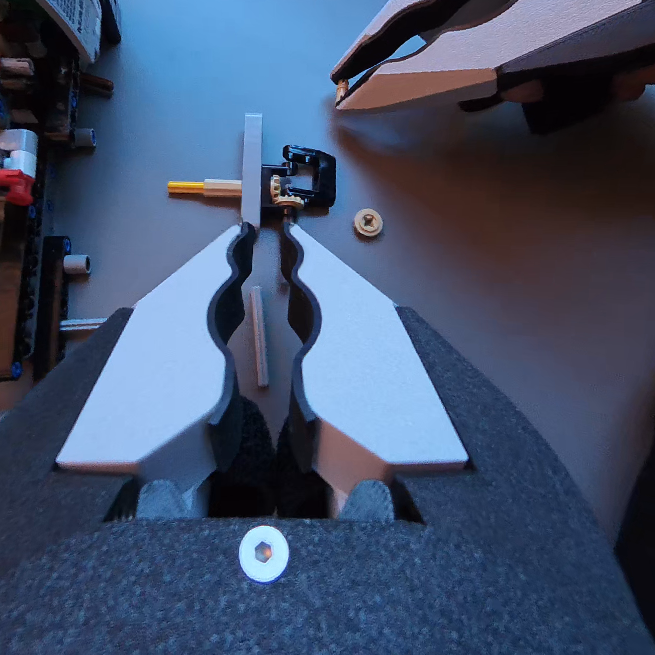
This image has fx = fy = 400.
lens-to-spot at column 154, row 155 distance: 16.0 centimetres
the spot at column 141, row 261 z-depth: 15.3 centimetres
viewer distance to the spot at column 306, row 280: 10.5 centimetres
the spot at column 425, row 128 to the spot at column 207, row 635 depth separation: 14.9 centimetres
